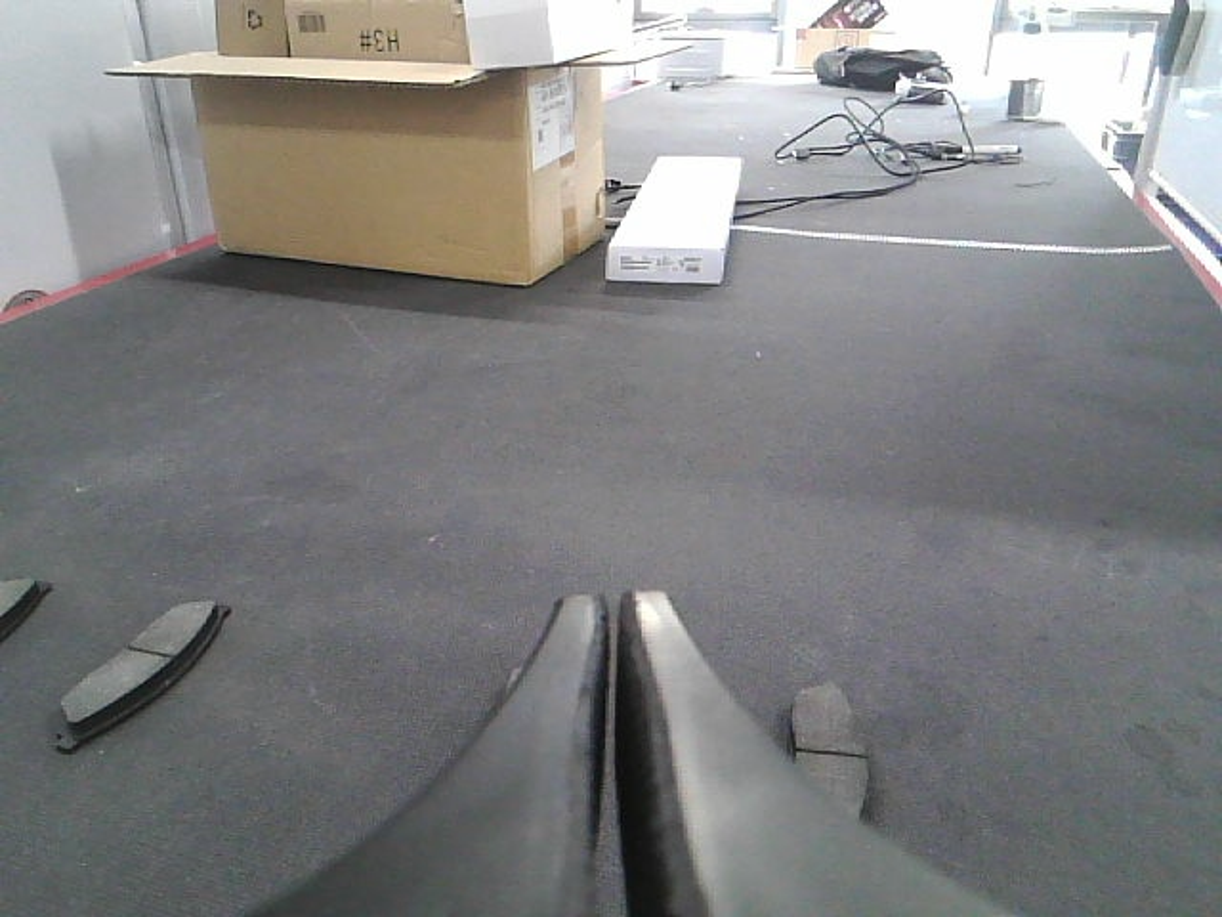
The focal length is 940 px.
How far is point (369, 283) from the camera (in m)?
1.150
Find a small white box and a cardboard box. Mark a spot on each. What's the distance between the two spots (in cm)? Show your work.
Small white box: at (673, 237), depth: about 113.5 cm
Cardboard box: at (252, 29), depth: about 116.3 cm
Difference across the image: about 57.3 cm
Depth difference = 116.3 - 113.5 = 2.8 cm
Distance = sqrt(difference across the image^2 + depth difference^2) = sqrt(57.3^2 + 2.8^2) = 57.4 cm
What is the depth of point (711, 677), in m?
0.105
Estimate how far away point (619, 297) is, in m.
1.092
